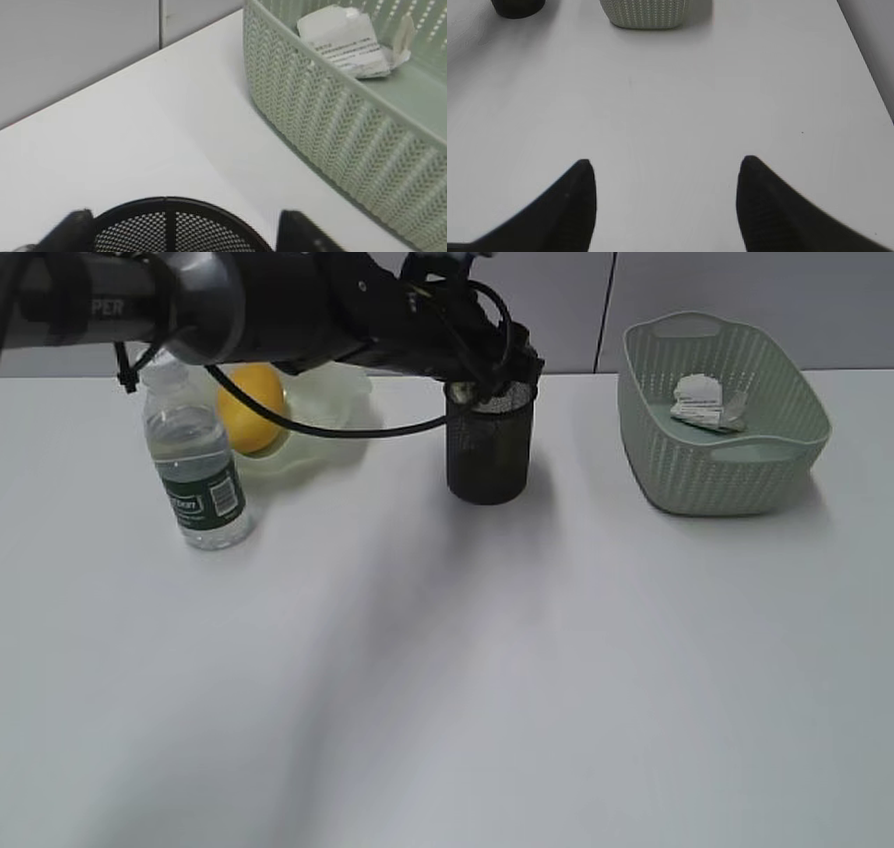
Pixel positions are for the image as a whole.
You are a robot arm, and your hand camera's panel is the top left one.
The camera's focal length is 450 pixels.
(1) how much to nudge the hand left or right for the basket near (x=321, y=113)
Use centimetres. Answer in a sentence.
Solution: The horizontal offset in the image from the tool tip to the basket near (x=321, y=113) is 7.5 centimetres right.
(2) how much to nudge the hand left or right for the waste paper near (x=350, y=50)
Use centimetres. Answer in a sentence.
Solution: The horizontal offset in the image from the tool tip to the waste paper near (x=350, y=50) is 12.1 centimetres right.
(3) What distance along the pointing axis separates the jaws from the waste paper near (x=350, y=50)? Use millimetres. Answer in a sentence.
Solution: The waste paper near (x=350, y=50) lies ahead of the gripper tips, along the gripper axis, by 219 millimetres.
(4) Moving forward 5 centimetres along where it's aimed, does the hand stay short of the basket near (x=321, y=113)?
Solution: Yes
